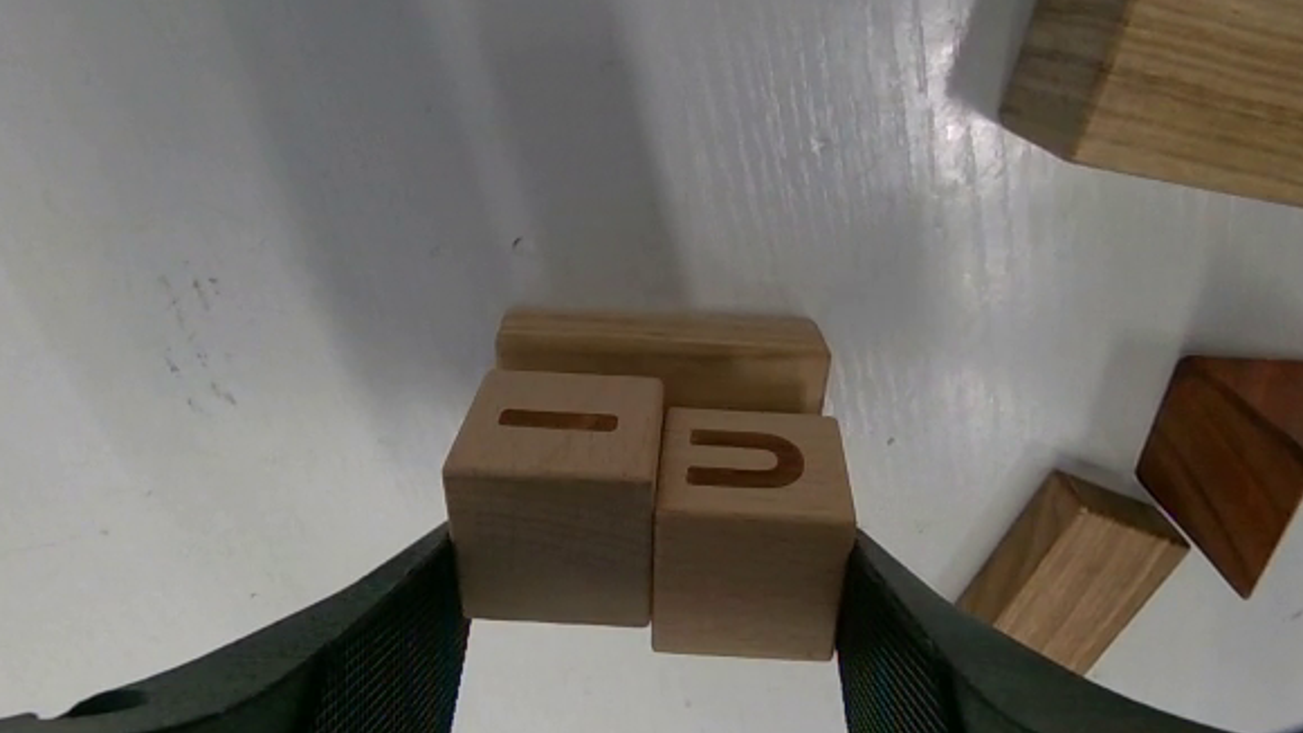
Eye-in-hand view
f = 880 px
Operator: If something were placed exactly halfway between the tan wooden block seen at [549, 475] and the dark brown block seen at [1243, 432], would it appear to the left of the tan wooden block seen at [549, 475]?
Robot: No
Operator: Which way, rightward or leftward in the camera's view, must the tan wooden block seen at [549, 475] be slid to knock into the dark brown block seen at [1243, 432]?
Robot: Rightward
